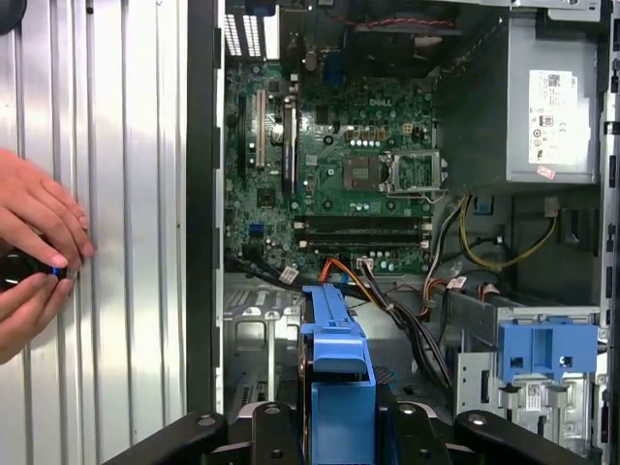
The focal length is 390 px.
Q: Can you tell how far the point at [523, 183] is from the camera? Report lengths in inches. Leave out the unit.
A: 13.0
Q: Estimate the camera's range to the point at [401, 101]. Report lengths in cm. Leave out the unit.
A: 45.4
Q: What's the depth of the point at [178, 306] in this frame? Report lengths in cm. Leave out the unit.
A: 45.5
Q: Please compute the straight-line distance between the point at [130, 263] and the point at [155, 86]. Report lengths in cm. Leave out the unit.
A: 21.2
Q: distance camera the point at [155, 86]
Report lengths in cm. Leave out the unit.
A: 45.3
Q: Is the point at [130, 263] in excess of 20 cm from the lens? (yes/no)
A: yes
